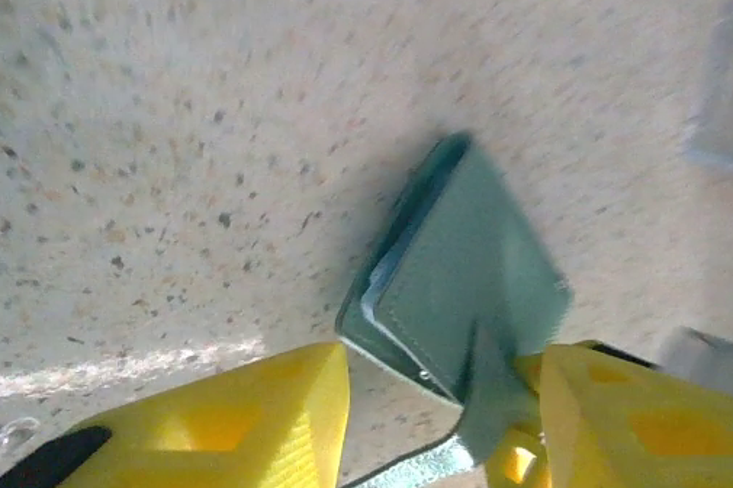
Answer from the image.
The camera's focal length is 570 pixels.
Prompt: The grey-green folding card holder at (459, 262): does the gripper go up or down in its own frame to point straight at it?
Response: Down.

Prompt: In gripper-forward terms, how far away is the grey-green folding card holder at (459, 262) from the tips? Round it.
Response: 0.08 meters.

